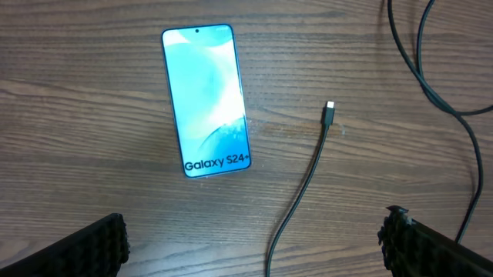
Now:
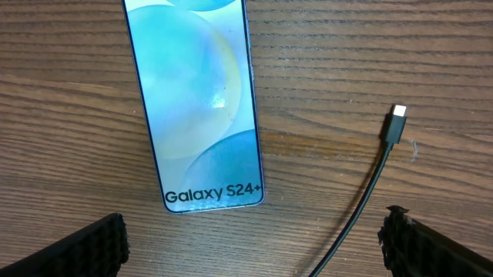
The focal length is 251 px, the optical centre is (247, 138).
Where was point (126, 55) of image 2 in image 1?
[161, 73]
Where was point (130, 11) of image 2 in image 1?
[166, 47]
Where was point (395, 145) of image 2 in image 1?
[330, 126]
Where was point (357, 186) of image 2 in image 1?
[310, 155]
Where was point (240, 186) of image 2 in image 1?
[235, 156]
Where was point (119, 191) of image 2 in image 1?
[151, 166]
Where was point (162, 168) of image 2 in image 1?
[183, 145]
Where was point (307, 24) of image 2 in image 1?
[271, 54]
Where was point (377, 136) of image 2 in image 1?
[319, 121]
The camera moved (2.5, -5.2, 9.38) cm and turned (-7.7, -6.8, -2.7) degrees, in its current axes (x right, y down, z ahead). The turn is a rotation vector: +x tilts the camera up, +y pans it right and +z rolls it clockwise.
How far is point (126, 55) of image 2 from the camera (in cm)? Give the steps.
Same point in image 1: (161, 73)
Lens distortion: small
Corrected for the turn = (161, 73) rotated by (7.7, 6.8, 2.7) degrees = (194, 35)
Shift in x = 194 − 126 = 68 px
Pixels from centre = 194 − 247 = -53 px
Depth = (focal length × move right − pixels from centre × move ahead) ÷ shift = (251 × 2.5 − (-53) × 9.38) ÷ 68 = (627.5 − (-497.14)) ÷ 68 = 1124.64 ÷ 68 = 16.5 cm
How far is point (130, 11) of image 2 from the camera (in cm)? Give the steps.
Same point in image 1: (166, 47)
Lens distortion: small
Corrected for the turn = (166, 47) rotated by (7.7, 6.8, 2.7) degrees = (199, 7)
Shift in x = 199 − 130 = 69 px
Pixels from centre = 199 − 247 = -48 px
Depth = (focal length × move right − pixels from centre × move ahead) ÷ shift = (251 × 2.5 − (-48) × 9.38) ÷ 69 = (627.5 − (-450.24)) ÷ 69 = 1077.74 ÷ 69 = 15.6 cm
